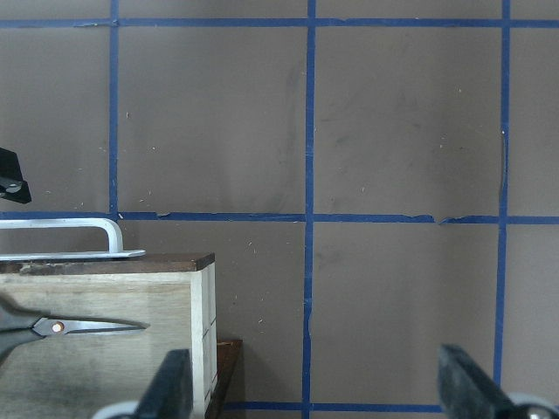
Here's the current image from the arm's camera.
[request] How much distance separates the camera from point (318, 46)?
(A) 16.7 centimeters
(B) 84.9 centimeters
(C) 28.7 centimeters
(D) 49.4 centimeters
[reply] (D) 49.4 centimeters
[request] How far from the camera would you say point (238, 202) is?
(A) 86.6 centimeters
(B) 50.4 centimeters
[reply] (B) 50.4 centimeters
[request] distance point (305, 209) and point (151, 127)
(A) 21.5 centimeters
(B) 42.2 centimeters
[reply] (A) 21.5 centimeters
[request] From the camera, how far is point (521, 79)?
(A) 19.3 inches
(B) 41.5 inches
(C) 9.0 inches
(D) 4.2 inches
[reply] (A) 19.3 inches
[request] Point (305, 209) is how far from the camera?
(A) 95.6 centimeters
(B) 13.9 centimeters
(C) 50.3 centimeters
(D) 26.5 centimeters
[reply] (C) 50.3 centimeters
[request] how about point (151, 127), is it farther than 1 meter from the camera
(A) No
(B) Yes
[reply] (A) No
